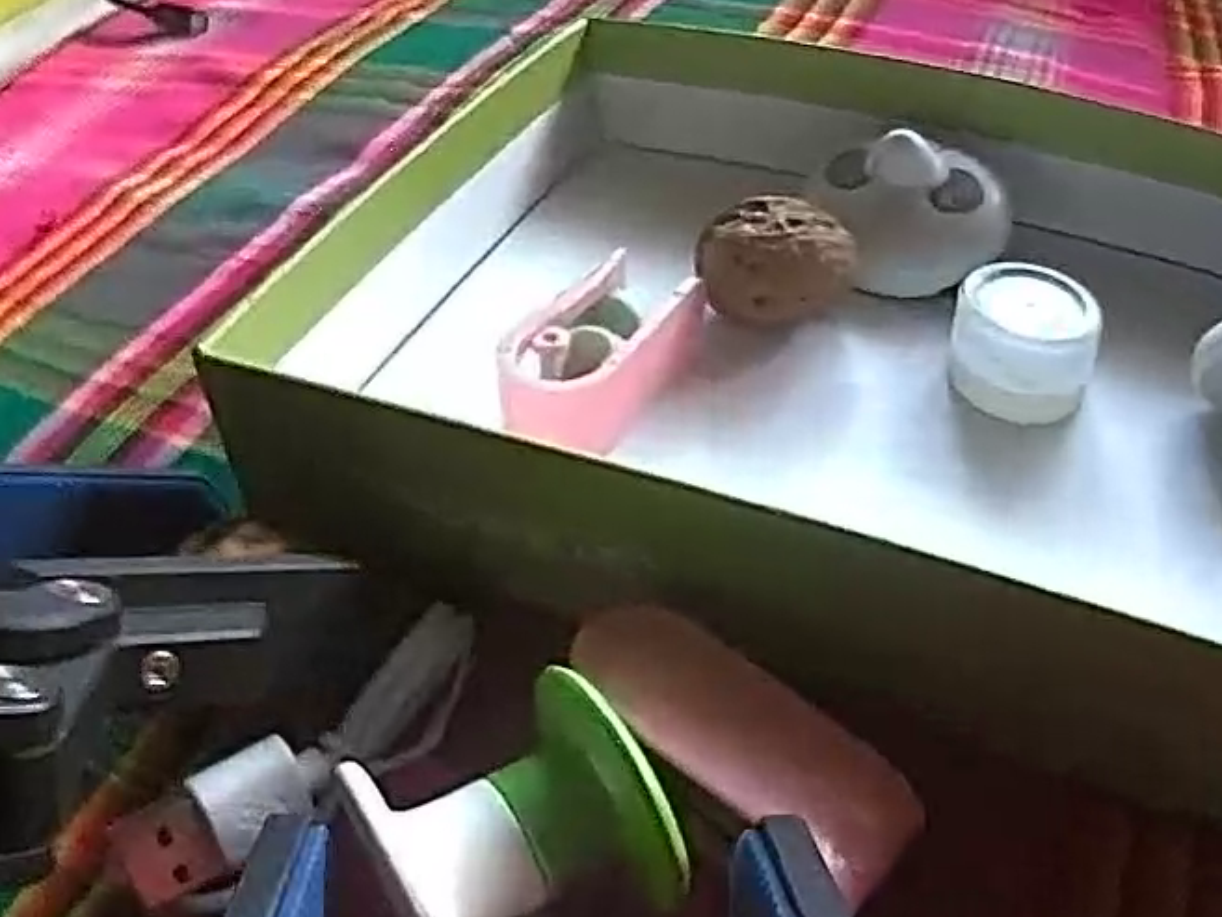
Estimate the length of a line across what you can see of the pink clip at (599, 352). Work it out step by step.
Actual size: about 2.5 cm
Endpoints: (545, 304), (652, 399)
Size in the image = sqrt((652 - 545)^2 + (399 - 304)^2) = 143 px
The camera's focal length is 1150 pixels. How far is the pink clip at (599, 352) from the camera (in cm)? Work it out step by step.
Distance = focal length * actual size / size in the image = 1150 * 2.5 / 143 = 20.1 cm
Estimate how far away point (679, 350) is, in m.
0.201
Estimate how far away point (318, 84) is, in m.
0.322
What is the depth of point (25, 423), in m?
0.226
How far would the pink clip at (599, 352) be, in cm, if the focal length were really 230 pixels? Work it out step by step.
Distance = focal length * actual size / size in the image = 230 * 2.5 / 143 = 4.0 cm
